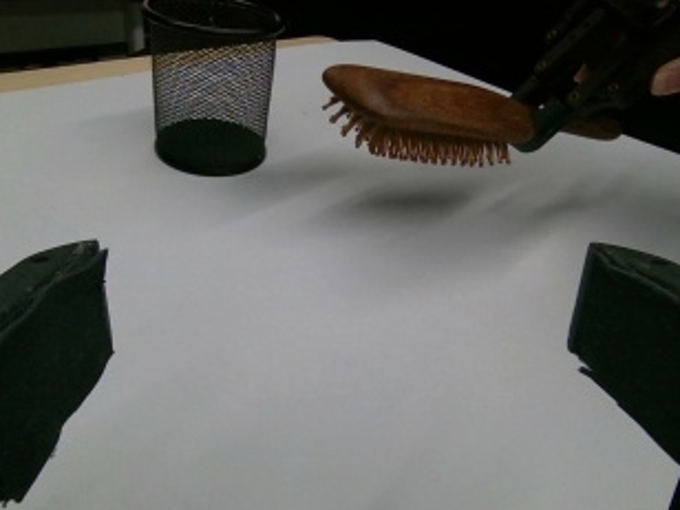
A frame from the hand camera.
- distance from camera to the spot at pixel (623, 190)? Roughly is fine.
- Roughly 44 cm
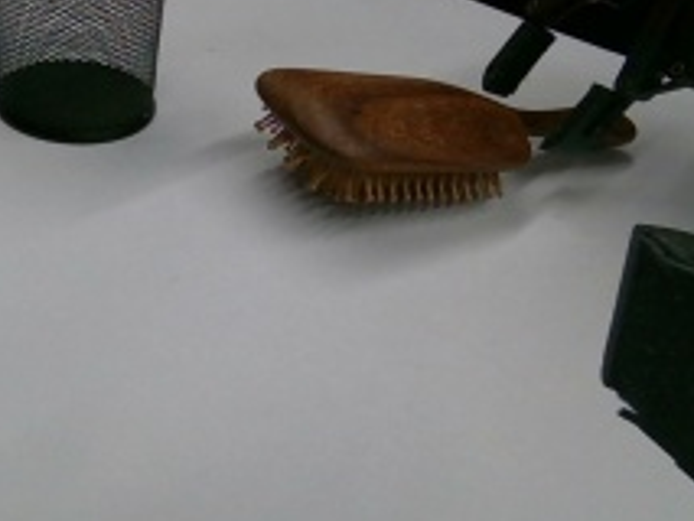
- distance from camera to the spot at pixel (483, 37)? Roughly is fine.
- Roughly 58 cm
